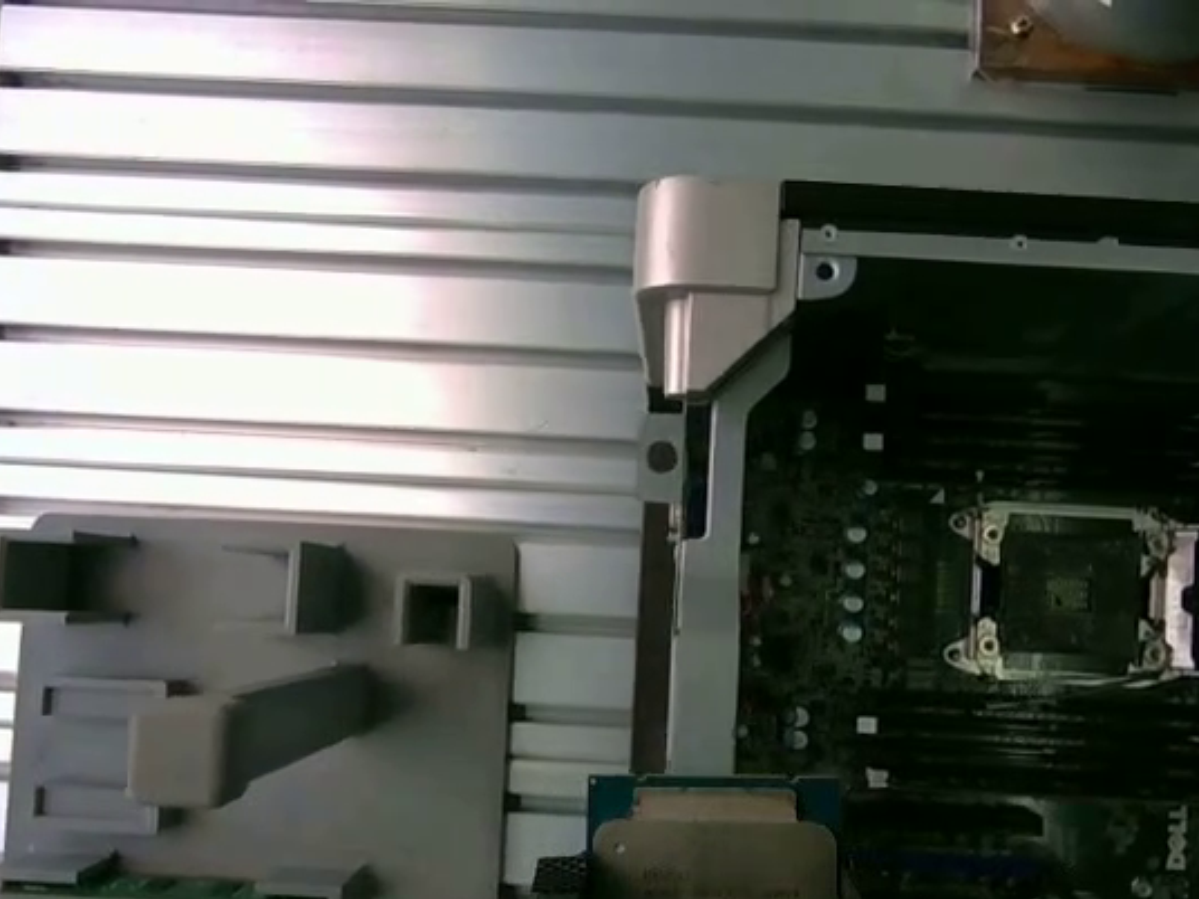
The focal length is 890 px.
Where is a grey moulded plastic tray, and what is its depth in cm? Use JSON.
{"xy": [265, 705], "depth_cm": 28.3}
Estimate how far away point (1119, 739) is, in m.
0.37
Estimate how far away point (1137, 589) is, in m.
0.37
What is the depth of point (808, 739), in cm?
36.9
